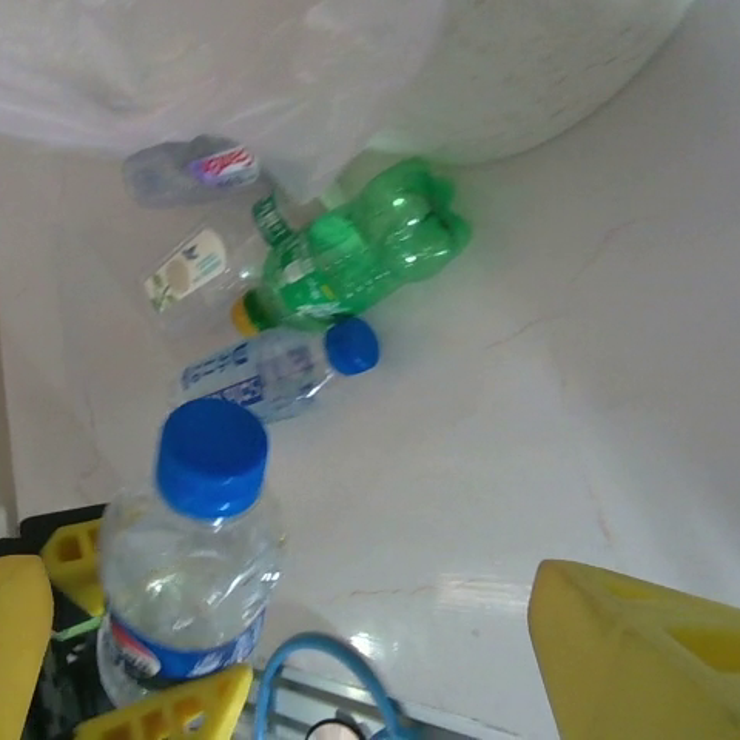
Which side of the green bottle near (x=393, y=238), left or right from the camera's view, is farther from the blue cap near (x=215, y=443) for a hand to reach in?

right

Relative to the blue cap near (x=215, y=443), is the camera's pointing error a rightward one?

yes

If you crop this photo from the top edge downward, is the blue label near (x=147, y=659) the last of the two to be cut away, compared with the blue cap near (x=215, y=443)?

yes

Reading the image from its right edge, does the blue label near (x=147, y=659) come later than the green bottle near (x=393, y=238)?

yes

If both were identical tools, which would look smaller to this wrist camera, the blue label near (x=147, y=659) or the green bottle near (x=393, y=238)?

the green bottle

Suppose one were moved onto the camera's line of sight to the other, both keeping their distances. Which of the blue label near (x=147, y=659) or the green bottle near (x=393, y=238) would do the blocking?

the blue label

